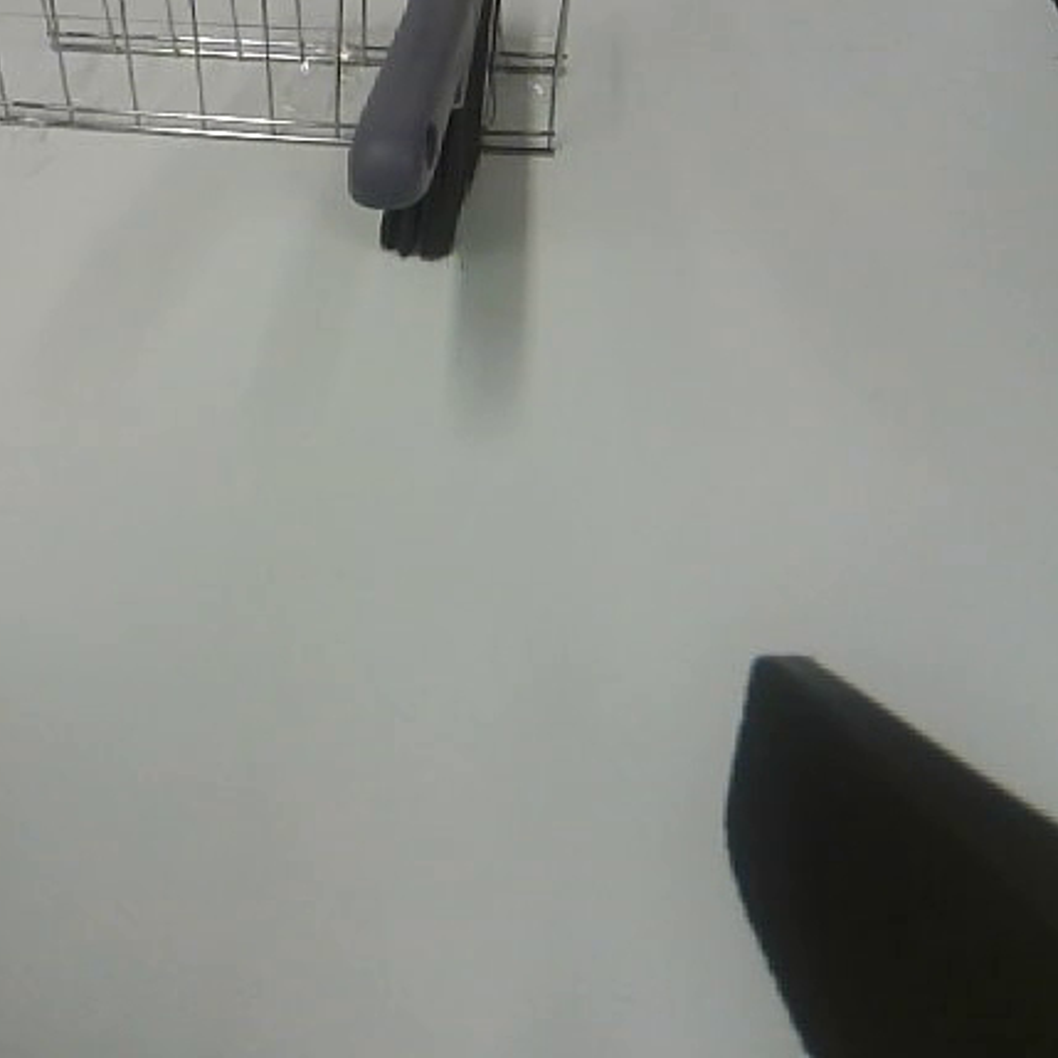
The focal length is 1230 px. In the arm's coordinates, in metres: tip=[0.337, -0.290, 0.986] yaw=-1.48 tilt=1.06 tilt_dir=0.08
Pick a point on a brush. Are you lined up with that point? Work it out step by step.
Brush: at (427, 60)
Spot straight below the gripper: below the picture
Gap right in the picture ≈ 0.039 m
Gap up in the picture ≈ 0.360 m
Picture right, in the arm's axes = (cos(yaw), sin(yaw)) = (cos(-1.48), sin(-1.48)) = (0.091, -0.996)
Picture up, in the arm's axes = (-sin(yaw), cos(yaw)) = (0.996, 0.091)
Move = gap right · picture right + gap up · picture up = 0.039 · (0.091, -0.996) + 0.360 · (0.996, 0.091) = (0.362, -0.006) m
Target = tip + move = (0.337, -0.290) + (0.362, -0.006) = (0.699, -0.296) m
Length of the move = √(0.362² + (-0.006)²) = 0.362 m
Lined up (within 0.02 m)? 0.362 ≥ 0.02, so no
